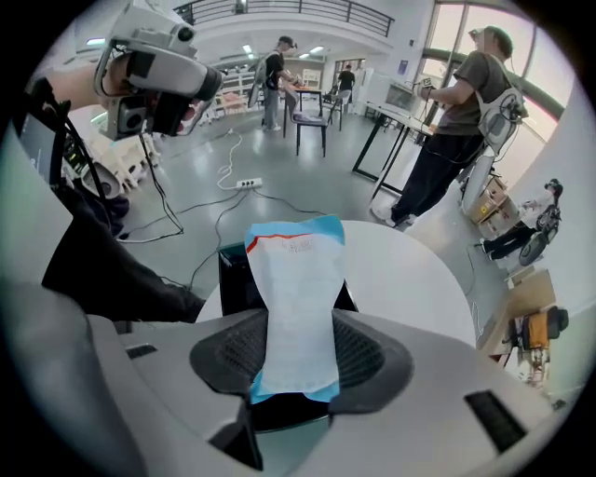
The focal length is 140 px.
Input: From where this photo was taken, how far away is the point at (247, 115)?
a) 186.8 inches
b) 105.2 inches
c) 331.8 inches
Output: b) 105.2 inches
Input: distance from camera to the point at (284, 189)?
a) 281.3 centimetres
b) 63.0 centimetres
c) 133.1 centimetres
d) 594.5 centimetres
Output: c) 133.1 centimetres
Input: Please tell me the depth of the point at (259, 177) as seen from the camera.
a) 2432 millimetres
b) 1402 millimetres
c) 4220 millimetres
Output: b) 1402 millimetres
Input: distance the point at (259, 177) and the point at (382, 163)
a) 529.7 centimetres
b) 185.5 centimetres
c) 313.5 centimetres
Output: b) 185.5 centimetres
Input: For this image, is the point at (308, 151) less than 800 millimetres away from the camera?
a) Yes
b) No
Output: b) No
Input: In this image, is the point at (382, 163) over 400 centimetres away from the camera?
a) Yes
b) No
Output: b) No
